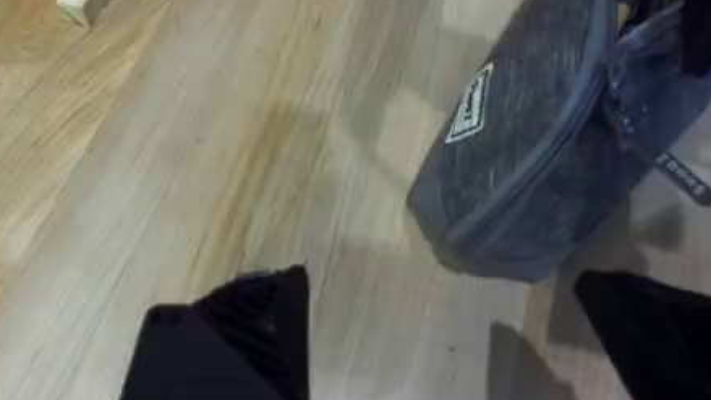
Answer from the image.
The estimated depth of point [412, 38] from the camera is 35 cm.
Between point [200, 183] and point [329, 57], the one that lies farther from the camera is point [329, 57].
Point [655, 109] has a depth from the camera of 26 cm.
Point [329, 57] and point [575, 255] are 17 cm apart.
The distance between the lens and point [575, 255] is 30 cm.
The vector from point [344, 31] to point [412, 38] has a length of 4 cm.
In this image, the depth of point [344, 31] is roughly 34 cm.
